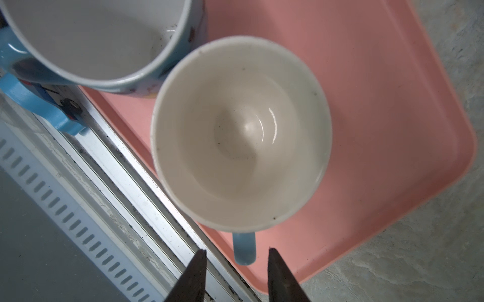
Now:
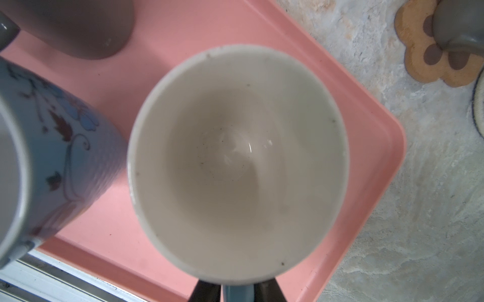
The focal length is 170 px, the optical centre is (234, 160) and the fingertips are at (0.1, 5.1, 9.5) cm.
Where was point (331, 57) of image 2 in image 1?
[429, 42]
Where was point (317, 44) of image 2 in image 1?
[418, 23]
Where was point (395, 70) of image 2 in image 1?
out of view
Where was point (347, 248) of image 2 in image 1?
[362, 242]
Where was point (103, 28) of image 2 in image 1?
out of view
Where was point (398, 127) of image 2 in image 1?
[472, 141]
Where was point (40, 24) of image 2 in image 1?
out of view
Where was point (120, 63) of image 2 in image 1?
out of view
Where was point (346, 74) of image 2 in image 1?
[438, 67]
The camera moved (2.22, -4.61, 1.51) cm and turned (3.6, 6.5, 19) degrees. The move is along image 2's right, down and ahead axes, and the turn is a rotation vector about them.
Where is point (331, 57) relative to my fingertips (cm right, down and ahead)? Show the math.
Same point in image 1: (429, 42)
Lens distortion: small
Without the rotation = (429, 42) rotated by (-3.6, -6.5, -19) degrees = (344, 22)
Parallax in y = 22 - 57 = -35 px
Pixels from centre = 22 - 160 = -138 px
Depth = (focal length · move down - pixels from centre · move ahead) / parallax = (170 · (-4.61) - (-138) · 1.51) / (-35) = (-783.7 - (-208.38)) / (-35) = -575.32 / (-35) = 16.4 cm
Right of the camera ≈ 9.4 cm
Down from the camera ≈ -9.3 cm
Offset = (right, down, depth) - fingertips = (9.4, -9.3, 16.4) - (0.1, 5.1, 9.5) = (9.3, -14.4, 6.9) cm
Would the fingertips close on that exact spot? no
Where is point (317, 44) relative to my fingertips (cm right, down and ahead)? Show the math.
Same point in image 1: (418, 23)
Lens distortion: small
Without the rotation = (418, 23) rotated by (-3.6, -6.5, -19) degrees = (330, 9)
Parallax in y = 9 - 44 = -35 px
Pixels from centre = 9 - 160 = -151 px
Depth = (focal length · move down - pixels from centre · move ahead) / parallax = (170 · (-4.61) - (-151) · 1.51) / (-35) = (-783.7 - (-228.01)) / (-35) = -555.69 / (-35) = 15.9 cm
Right of the camera ≈ 7.8 cm
Down from the camera ≈ -10.2 cm
Offset = (right, down, depth) - fingertips = (7.8, -10.2, 15.9) - (0.1, 5.1, 9.5) = (7.7, -15.3, 6.4) cm
Would the fingertips close on that exact spot? no
